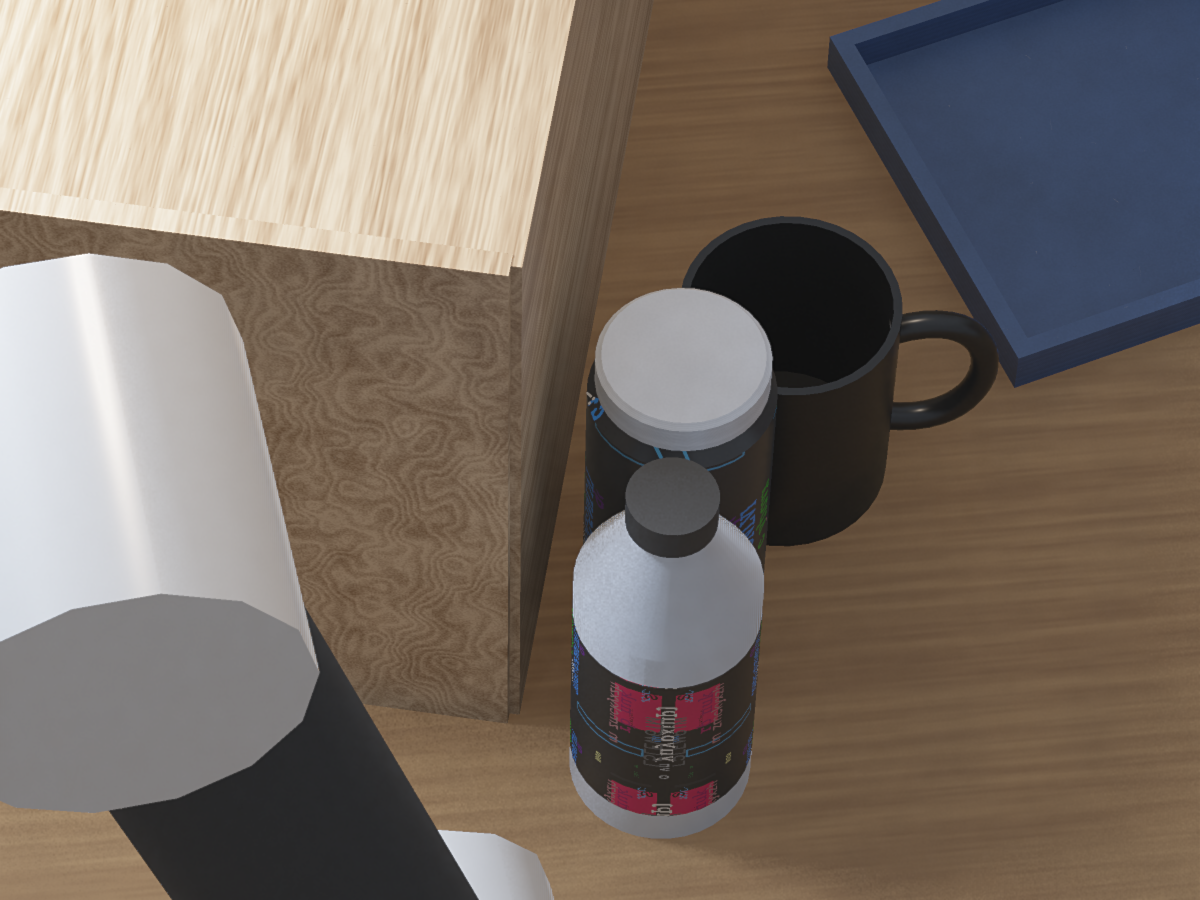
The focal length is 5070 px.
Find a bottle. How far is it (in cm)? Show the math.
Pixel: (665, 657)
Edge pixels: (572, 644), (759, 651)
Apparent span = sqrt((759 - 572)^2 + (651 - 644)^2) = 187 px
True span ≈ 6.1 cm
Depth = focal length * true span / apparent span = 5070 * 6.1 / 187 = 165.4 cm
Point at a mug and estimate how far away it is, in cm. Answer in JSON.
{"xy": [828, 338], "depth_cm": 180.4}
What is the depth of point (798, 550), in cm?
178.9
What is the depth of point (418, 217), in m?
1.55
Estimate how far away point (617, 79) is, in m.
1.81
